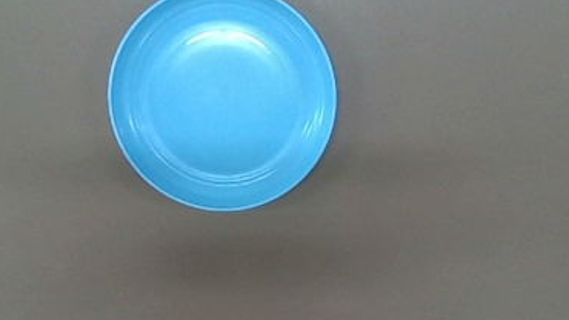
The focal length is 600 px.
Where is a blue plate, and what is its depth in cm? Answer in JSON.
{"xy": [223, 91], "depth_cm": 53.4}
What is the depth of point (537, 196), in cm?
55.5
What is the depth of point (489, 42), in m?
0.525
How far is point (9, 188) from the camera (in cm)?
56.2
